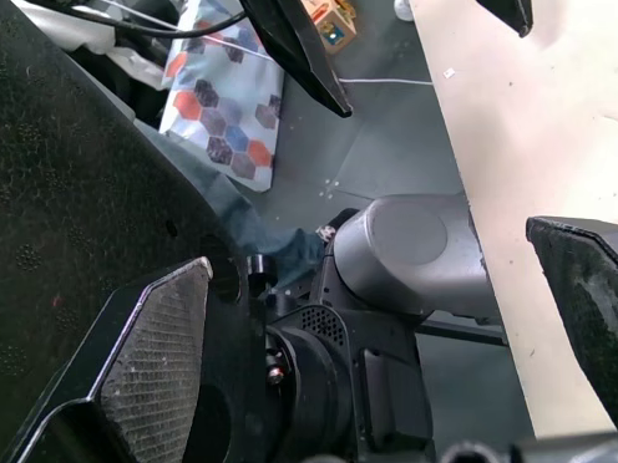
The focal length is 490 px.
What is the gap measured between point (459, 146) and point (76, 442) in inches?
6.91

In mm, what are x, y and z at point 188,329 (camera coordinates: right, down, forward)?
(-23, 19, 94)

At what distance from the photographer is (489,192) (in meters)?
0.18

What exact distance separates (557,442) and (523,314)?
0.372ft

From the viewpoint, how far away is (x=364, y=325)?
13.04 inches

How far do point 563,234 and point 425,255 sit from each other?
278mm

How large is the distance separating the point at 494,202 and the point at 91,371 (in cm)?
15.2

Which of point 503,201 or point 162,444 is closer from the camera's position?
point 162,444

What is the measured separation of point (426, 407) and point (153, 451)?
0.29m

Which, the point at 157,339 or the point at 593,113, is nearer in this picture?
the point at 157,339

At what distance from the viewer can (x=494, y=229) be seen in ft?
0.57

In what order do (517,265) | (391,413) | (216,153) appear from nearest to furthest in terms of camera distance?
(517,265) < (391,413) < (216,153)

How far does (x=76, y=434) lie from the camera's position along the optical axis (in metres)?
0.06

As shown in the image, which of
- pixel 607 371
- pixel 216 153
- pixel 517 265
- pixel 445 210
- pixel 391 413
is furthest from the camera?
pixel 216 153

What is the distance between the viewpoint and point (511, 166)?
18.0 centimetres

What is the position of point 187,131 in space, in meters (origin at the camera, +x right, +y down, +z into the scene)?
(-0.331, -0.275, 1.367)

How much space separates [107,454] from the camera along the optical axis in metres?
0.07

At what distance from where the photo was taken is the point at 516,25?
18.2 centimetres

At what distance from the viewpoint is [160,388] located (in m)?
0.08

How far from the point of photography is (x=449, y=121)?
20.8 cm

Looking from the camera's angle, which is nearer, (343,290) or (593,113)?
(593,113)

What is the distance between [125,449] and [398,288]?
30.3 centimetres

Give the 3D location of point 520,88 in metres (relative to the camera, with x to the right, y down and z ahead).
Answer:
(0.084, -0.057, 0.191)
